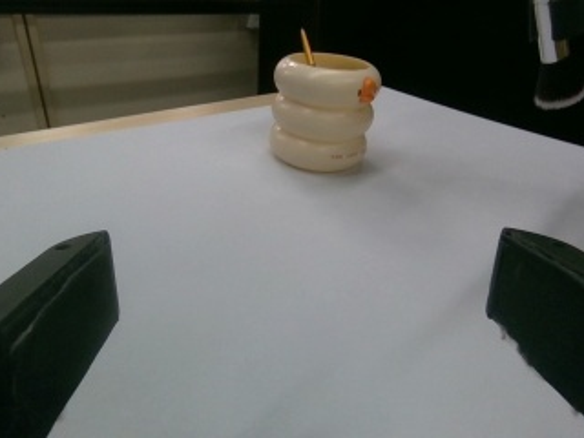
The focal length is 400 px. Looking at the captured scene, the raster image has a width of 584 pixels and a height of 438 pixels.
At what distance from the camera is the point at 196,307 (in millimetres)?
228

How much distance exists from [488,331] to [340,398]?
0.107 m

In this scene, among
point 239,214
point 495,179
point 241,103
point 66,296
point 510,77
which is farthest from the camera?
point 510,77

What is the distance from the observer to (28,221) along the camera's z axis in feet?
0.907

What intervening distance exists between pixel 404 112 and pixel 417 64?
2.144ft

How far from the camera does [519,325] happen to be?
0.086 metres

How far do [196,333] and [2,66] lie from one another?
55.00 inches

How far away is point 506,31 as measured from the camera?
942 millimetres

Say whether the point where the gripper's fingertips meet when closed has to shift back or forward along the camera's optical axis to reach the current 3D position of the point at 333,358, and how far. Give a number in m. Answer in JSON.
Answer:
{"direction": "forward", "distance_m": 0.096}

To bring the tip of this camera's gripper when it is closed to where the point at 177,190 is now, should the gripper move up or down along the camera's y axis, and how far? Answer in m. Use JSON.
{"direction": "up", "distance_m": 0.032}

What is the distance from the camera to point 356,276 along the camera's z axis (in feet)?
0.885

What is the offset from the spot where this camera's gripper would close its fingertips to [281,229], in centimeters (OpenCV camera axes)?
(-1.0, 0.0, 19.5)

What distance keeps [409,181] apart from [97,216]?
292mm

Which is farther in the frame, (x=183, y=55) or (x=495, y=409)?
(x=183, y=55)

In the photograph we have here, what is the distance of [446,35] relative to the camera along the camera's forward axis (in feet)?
3.517

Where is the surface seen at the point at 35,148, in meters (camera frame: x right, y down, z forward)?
(-0.255, -0.070, 0.374)

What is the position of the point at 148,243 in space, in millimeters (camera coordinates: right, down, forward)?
(-101, 17, 272)

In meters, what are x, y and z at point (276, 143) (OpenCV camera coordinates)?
(-0.017, -0.077, 0.404)

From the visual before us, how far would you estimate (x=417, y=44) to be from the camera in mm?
1155

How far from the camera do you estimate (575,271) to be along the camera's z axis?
0.244 feet

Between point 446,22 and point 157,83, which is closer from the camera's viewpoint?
point 446,22

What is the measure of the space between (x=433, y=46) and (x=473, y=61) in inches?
5.34

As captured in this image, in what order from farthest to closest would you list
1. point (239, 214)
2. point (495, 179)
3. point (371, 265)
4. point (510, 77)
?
point (510, 77) → point (495, 179) → point (239, 214) → point (371, 265)

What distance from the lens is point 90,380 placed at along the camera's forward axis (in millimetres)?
180

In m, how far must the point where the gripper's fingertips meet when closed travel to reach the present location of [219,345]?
0.117

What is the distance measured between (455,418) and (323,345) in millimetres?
69

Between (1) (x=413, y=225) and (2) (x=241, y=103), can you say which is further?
(2) (x=241, y=103)
